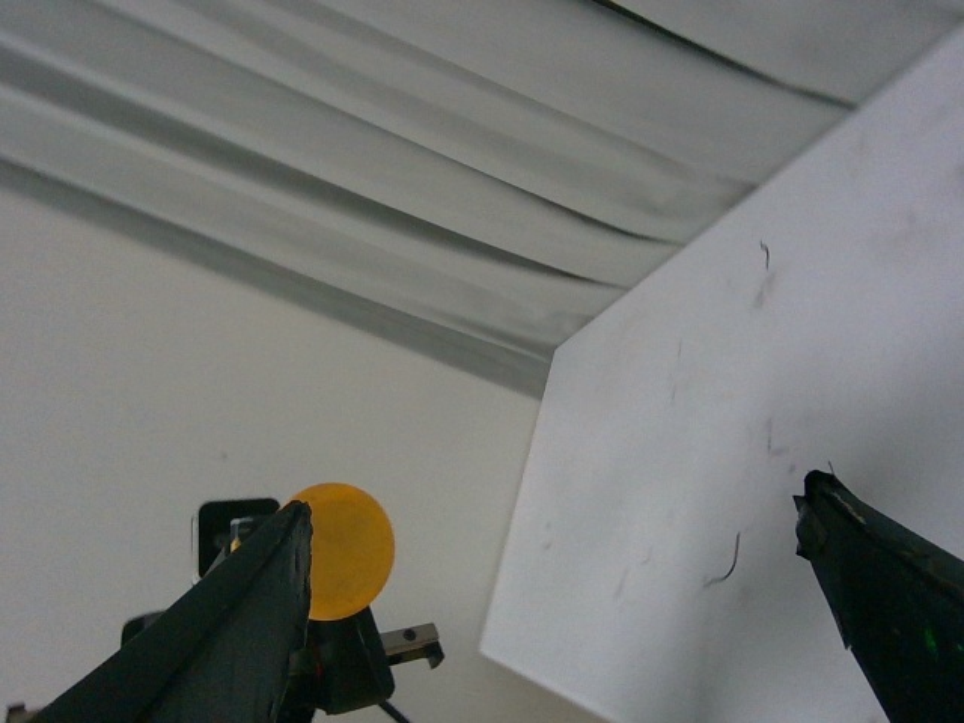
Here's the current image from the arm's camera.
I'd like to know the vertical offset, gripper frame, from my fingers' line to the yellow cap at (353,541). down by 6.0 cm
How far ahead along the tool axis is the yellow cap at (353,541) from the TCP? 4.9 cm
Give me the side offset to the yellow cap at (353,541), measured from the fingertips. left by 4.6 cm
